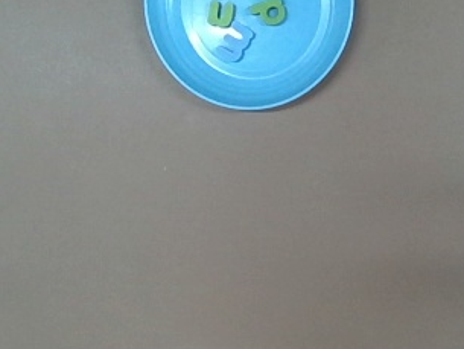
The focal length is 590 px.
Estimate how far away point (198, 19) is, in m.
0.576
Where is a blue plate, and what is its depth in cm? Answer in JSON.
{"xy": [315, 49], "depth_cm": 57.6}
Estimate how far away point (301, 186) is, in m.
0.611
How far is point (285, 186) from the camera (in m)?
0.611
